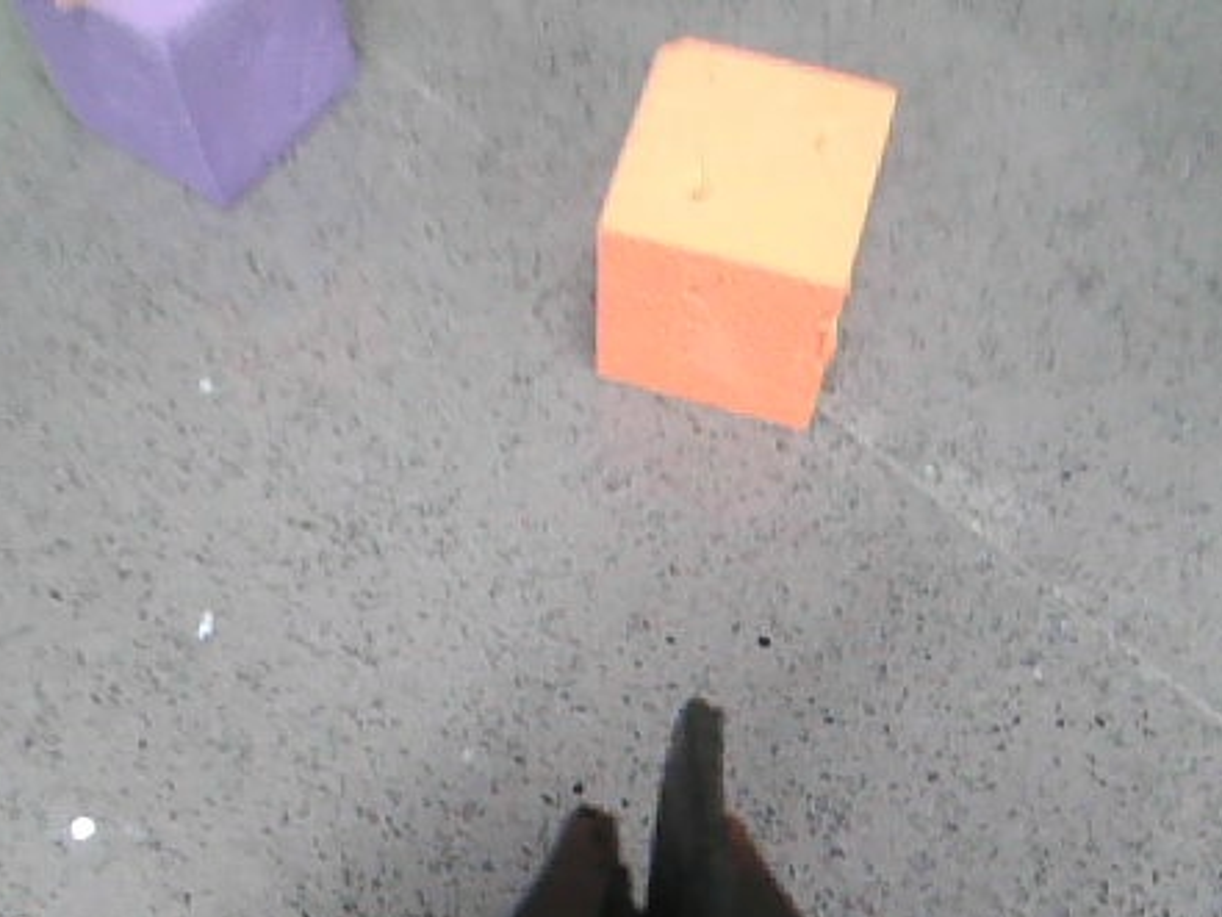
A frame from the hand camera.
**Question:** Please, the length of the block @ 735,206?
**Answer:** around 3.4 inches

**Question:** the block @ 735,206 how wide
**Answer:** around 2.3 inches

